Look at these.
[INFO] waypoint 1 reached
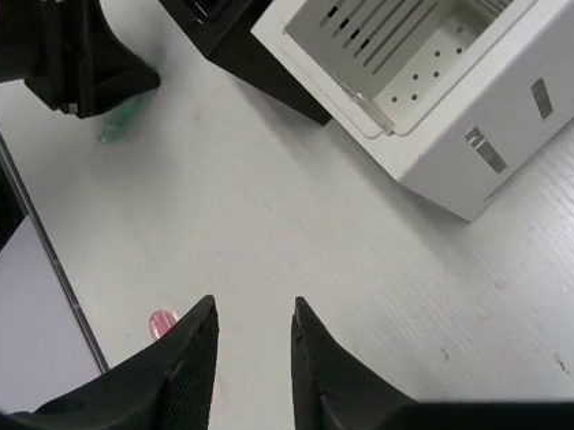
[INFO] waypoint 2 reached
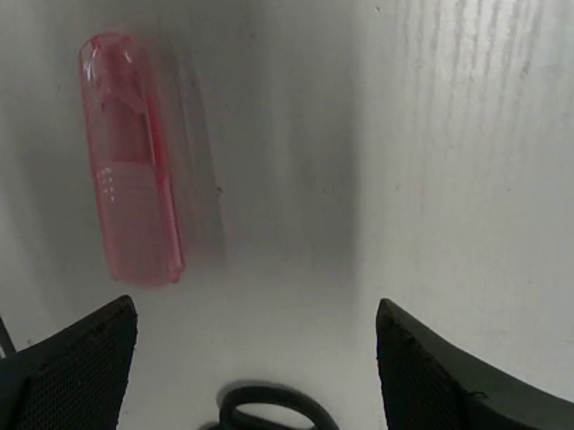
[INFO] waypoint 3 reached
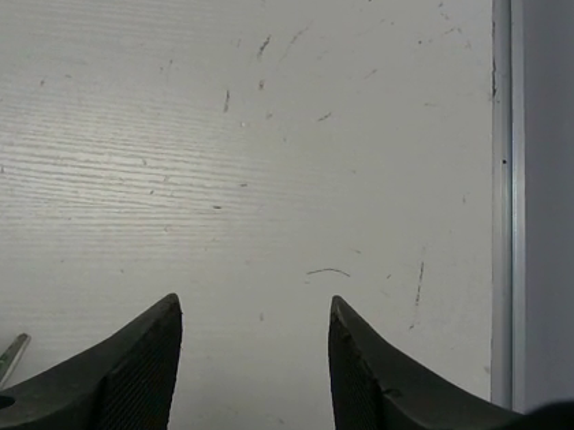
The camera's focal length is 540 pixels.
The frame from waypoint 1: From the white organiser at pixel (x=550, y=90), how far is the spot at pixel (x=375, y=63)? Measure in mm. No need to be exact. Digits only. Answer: 102
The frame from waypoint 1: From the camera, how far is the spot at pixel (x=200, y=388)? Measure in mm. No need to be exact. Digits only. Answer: 114
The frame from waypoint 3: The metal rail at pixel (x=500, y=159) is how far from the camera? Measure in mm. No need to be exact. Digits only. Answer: 385
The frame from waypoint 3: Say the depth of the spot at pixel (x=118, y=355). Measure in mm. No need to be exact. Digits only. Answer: 98
